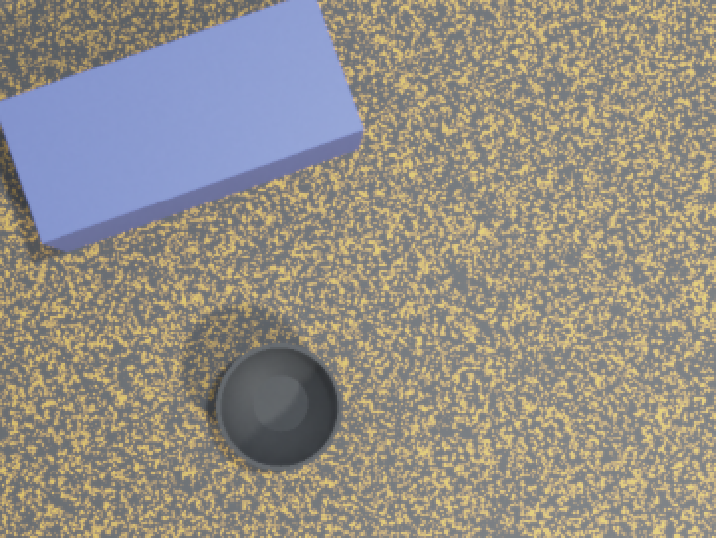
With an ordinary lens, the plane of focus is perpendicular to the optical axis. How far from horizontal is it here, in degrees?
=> About 4 degrees
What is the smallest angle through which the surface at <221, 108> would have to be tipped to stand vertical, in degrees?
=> About 90 degrees
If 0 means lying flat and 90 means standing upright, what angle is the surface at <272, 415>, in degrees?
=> About 1 degree
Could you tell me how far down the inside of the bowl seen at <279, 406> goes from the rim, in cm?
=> About 3.9 cm
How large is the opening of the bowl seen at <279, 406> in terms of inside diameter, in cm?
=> About 9.0 cm
